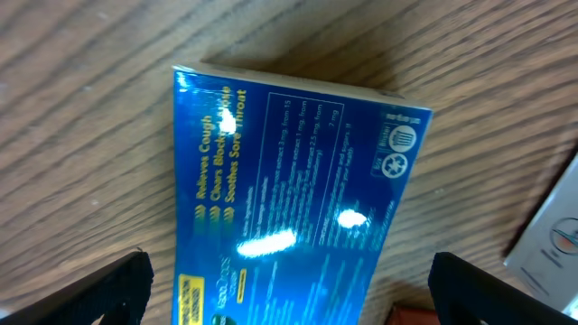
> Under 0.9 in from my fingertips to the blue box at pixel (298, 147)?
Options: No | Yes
No
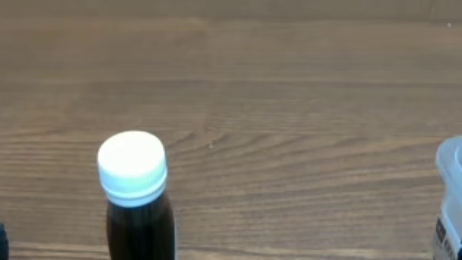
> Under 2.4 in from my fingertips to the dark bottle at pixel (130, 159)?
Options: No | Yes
No
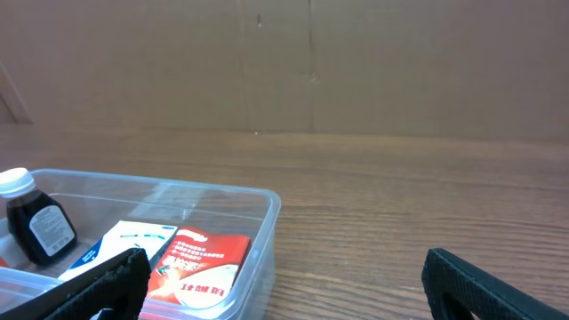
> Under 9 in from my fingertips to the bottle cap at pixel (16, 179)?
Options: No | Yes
No
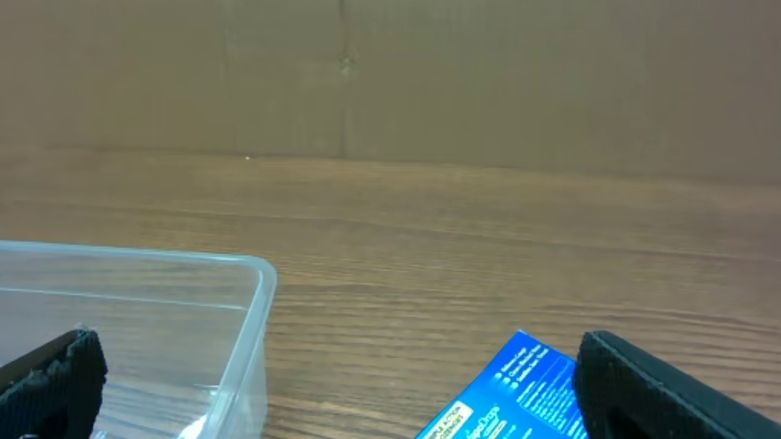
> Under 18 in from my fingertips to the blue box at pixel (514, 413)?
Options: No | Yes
Yes
